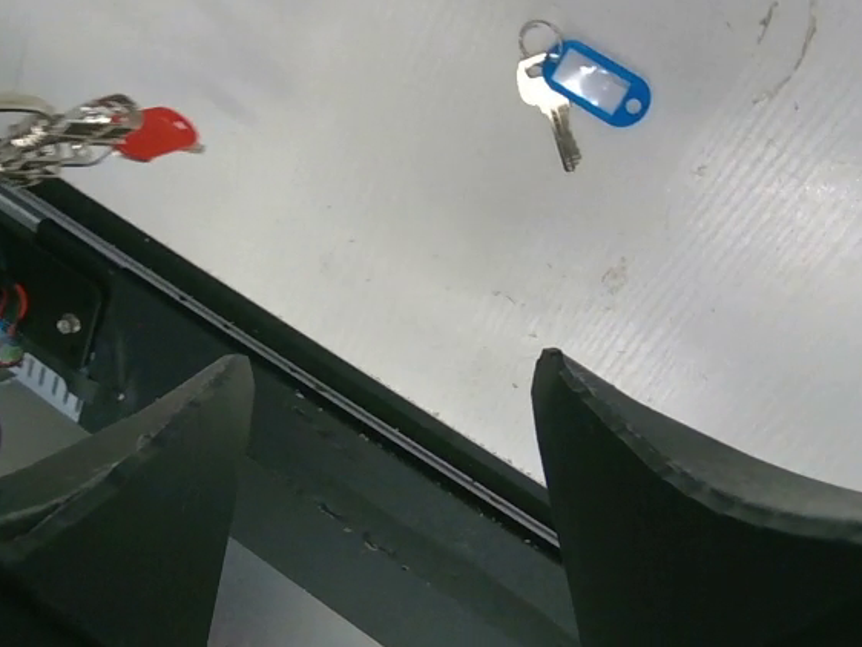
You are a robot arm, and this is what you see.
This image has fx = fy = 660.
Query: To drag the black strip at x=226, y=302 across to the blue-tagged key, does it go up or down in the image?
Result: Up
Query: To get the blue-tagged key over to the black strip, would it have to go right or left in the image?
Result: Left
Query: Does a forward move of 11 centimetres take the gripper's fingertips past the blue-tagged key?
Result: No
